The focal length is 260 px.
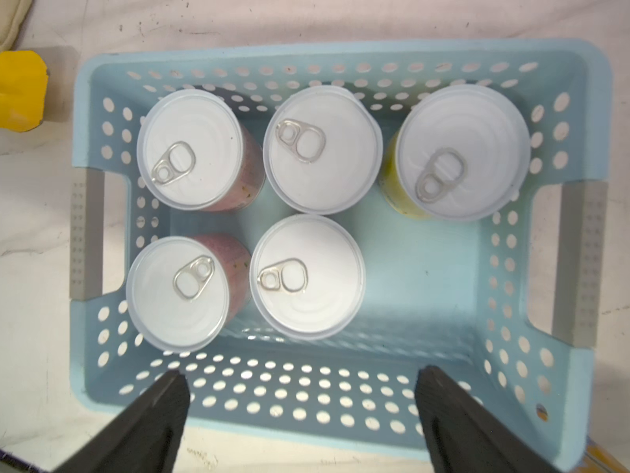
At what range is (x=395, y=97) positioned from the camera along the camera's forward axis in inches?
7.31

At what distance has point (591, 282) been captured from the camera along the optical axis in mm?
143

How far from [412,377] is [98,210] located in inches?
9.83

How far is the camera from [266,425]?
0.523ft

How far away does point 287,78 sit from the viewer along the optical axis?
168mm

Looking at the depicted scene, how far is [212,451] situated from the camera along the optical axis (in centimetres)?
25.1

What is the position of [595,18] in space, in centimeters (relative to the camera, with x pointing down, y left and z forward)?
(-15.6, -21.5, 21.3)

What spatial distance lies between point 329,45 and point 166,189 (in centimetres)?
13.3

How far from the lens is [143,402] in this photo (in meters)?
0.075

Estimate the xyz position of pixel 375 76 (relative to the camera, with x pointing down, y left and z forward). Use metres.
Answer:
(-0.092, -0.036, 0.164)

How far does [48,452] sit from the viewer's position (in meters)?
0.261

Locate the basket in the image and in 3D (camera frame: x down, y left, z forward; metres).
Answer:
(335, 51), at (-0.095, -0.011, 0.146)

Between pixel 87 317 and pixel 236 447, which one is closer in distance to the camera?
pixel 87 317

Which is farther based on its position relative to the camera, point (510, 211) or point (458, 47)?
point (510, 211)

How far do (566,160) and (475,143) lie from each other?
0.144ft

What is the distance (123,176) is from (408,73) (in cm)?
20.3

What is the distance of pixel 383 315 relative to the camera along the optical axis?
231 millimetres
